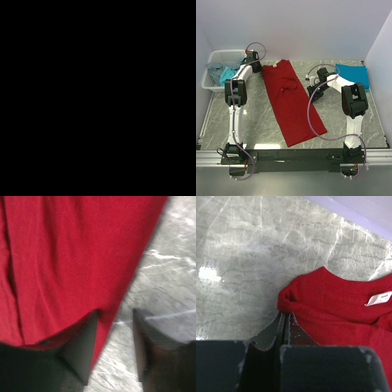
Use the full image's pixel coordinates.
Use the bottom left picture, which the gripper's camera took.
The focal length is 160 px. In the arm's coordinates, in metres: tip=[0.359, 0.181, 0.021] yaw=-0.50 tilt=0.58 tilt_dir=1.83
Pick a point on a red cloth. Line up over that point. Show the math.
Red cloth: at (67, 257)
Where the gripper would land: (116, 310)
Offset right in the picture: about -0.050 m
Offset up in the picture: about 0.046 m
Picture right, in the arm's axes = (cos(yaw), sin(yaw)) = (cos(-0.50), sin(-0.50)) = (0.878, -0.479)
Picture up, in the arm's axes = (-sin(yaw), cos(yaw)) = (0.479, 0.878)
Move = offset right * picture right + offset up * picture up = -0.050 * (0.878, -0.479) + 0.046 * (0.479, 0.878) = (-0.022, 0.064) m
Goal = tip + move = (0.359, 0.181) + (-0.022, 0.064) = (0.337, 0.245) m
Distance to move = sqrt((-0.022)^2 + 0.064^2) = 0.068 m
Already lined up (within 0.02 m)? 0.068 >= 0.02, so no
